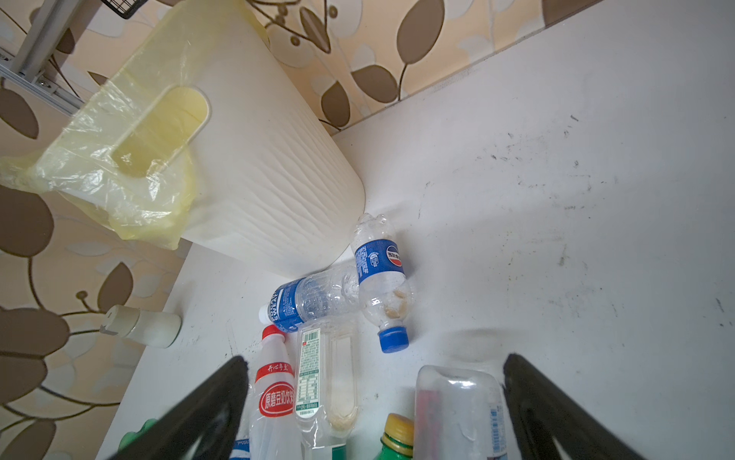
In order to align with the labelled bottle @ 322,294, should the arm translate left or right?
left

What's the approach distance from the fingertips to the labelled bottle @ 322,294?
roughly 0.18 meters

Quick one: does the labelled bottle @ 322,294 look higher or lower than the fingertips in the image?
higher

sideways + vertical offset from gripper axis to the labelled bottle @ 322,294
left by 0.06 meters, down by 0.12 meters

